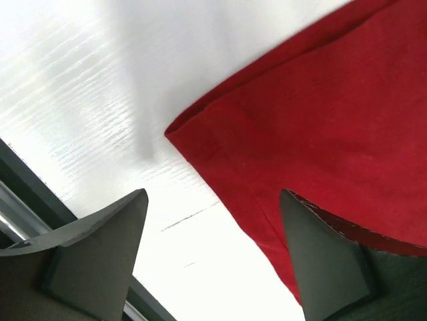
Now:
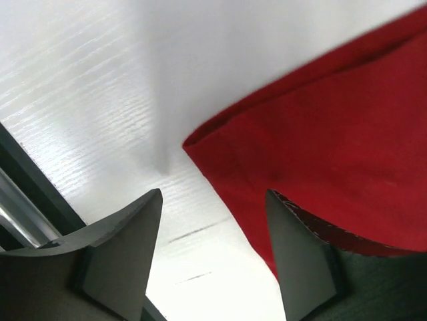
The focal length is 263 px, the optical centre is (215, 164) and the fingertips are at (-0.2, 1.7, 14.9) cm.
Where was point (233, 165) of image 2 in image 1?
[215, 149]
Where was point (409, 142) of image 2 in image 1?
[380, 116]
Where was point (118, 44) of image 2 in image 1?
[94, 41]
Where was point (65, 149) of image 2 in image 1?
[53, 146]
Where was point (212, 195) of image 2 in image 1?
[198, 181]
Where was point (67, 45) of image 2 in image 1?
[45, 46]
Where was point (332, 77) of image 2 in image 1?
[300, 58]
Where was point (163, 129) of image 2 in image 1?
[145, 119]
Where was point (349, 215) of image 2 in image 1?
[331, 190]
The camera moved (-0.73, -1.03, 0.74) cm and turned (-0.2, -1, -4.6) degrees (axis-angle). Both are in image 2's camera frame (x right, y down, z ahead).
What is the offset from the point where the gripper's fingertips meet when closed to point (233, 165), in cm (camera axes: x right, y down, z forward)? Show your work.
Same point in image 1: (215, 149)
Lens distortion: small
Without the rotation = (215, 149) rotated by (0.2, 1, 4.6) degrees = (221, 148)
Parallax in y = 148 - 165 = -17 px
Pixels from centre = 148 - 164 = -16 px
Depth = (focal length · move down - pixels from centre · move ahead) / parallax = (263 · (-1.03) - (-16) · 0.74) / (-17) = (-270.89 - (-11.84)) / (-17) = -259.05 / (-17) = 15.2 cm
Right of the camera = (x - centre x) · depth / focal length = (233 - 215) · 15.2 / 263 = 1.0 cm
Down from the camera = (y - centre y) · depth / focal length = (165 - 164) · 15.2 / 263 = 0.1 cm
From the fingertips = (right, down, depth) - fingertips = (1.0, 0.1, 15.2) - (-0.2, 1.7, 14.9) = (1.2, -1.6, 0.3) cm
Between the fingers? maybe
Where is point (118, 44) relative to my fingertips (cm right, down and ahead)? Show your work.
Same point in image 1: (94, 41)
Lens distortion: small
Without the rotation = (94, 41) rotated by (0.2, 1, 4.6) degrees = (110, 32)
Parallax in y = 32 - 44 = -12 px
Pixels from centre = 32 - 164 = -132 px
Depth = (focal length · move down - pixels from centre · move ahead) / parallax = (263 · (-1.03) - (-132) · 0.74) / (-12) = (-270.89 - (-97.68)) / (-12) = -173.21 / (-12) = 14.4 cm
Right of the camera = (x - centre x) · depth / focal length = (118 - 215) · 14.4 / 263 = -5.3 cm
Down from the camera = (y - centre y) · depth / focal length = (44 - 164) · 14.4 / 263 = -6.6 cm
From the fingertips = (right, down, depth) - fingertips = (-5.3, -6.6, 14.4) - (-0.2, 1.7, 14.9) = (-5.1, -8.3, -0.5) cm
Between the fingers? no
